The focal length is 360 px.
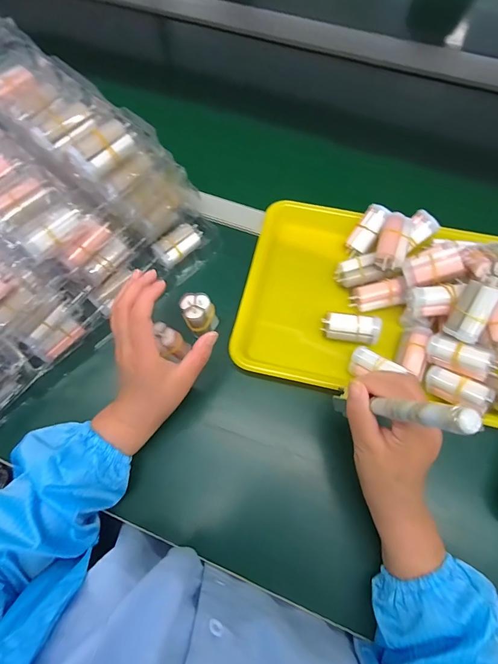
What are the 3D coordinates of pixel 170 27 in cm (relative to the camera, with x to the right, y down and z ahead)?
(-27.3, -105.6, 125.7)

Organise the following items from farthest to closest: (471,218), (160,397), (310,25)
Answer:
(471,218) → (310,25) → (160,397)

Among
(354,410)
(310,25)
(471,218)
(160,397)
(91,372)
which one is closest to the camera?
(354,410)

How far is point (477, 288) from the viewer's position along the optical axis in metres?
0.376

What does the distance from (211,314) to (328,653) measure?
0.333 m

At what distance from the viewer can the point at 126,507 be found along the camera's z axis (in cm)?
42.2

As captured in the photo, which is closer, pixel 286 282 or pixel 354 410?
pixel 354 410

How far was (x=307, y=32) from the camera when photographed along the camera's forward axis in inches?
48.51

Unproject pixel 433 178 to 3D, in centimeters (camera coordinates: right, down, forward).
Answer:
(71.3, -59.2, 139.9)

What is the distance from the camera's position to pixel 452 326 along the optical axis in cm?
39.8

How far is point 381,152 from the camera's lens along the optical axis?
4.759 ft

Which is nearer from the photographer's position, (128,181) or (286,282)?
(128,181)

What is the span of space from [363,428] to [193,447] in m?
0.239

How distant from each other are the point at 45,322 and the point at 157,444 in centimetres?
19.7

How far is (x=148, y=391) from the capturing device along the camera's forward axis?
0.357m

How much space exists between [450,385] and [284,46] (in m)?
1.428

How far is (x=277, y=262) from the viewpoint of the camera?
498 millimetres

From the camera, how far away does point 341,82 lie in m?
1.354

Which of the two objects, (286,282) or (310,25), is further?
(310,25)

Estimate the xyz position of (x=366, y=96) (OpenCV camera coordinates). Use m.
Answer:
(0.438, -0.876, 1.347)

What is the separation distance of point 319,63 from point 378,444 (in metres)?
1.497

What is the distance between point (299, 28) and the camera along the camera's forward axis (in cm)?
122.4

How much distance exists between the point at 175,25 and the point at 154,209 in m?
1.215
